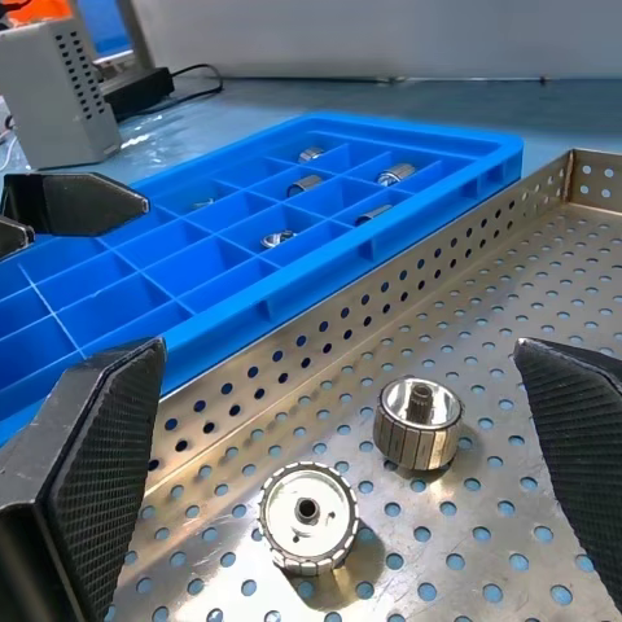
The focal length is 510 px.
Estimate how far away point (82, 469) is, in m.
0.064
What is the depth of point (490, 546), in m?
0.178
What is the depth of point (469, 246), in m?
0.310
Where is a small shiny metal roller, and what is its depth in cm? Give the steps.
Position in the image: (395, 174)
Opposite edges: (379, 182), (411, 166)
Size in the image = sqrt((411 - 379)**2 + (182 - 166)**2) = 36 px
Actual size ~ 2.7 cm
Depth = focal length * actual size / size in the image = 510 * 2.7 / 36 = 38.2 cm
